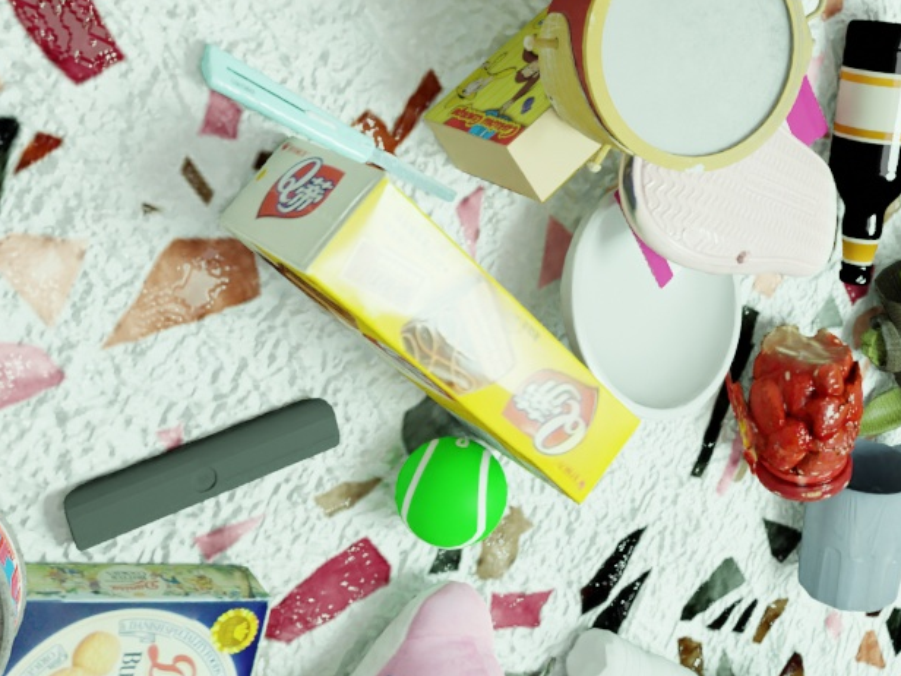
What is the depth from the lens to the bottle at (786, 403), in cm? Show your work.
Opposite edges: (794, 326), (795, 501)
True size across the view ≈ 12.2 cm
Apparent size = √((795 - 794)² + (501 - 326)²) = 175 px
Focal length ≈ 1340 px
Distance = focal length · true size / apparent size = 1340 · 12.2 / 175 = 93.4 cm
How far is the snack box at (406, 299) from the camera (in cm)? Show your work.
Opposite edges: (262, 166), (616, 456)
True size across the view ≈ 24.6 cm
Apparent size = √((616 - 262)² + (456 - 166)²) = 458 px
Distance = focal length · true size / apparent size = 1340 · 24.6 / 458 = 72.0 cm
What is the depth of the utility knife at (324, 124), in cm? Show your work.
Opposite edges: (200, 57), (452, 201)
True size across the view ≈ 15.3 cm
Apparent size = √((452 - 200)² + (201 - 57)²) = 290 px
Distance = focal length · true size / apparent size = 1340 · 15.3 / 290 = 70.7 cm
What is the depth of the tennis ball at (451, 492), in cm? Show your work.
Opposite edges: (394, 492), (508, 492)
True size across the view ≈ 6.7 cm
Apparent size = 508 - 394 = 114 px
Distance = focal length · true size / apparent size = 1340 · 6.7 / 114 = 78.8 cm
